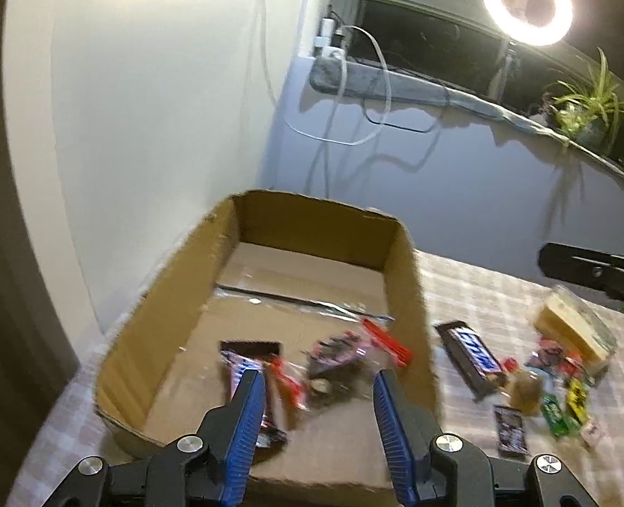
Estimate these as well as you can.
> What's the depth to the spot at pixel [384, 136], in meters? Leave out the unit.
0.719
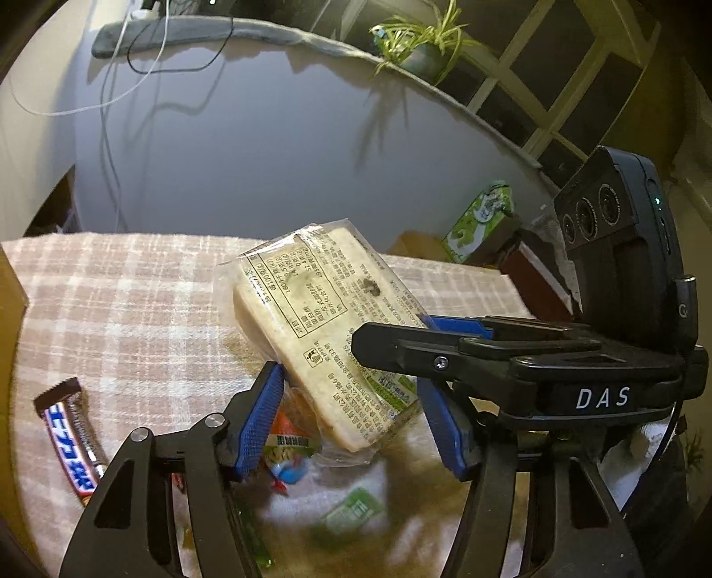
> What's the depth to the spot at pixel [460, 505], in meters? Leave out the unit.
0.149
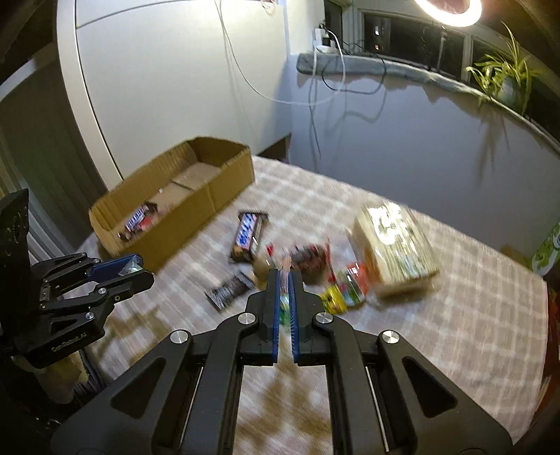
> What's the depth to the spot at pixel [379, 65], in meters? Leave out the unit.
0.447
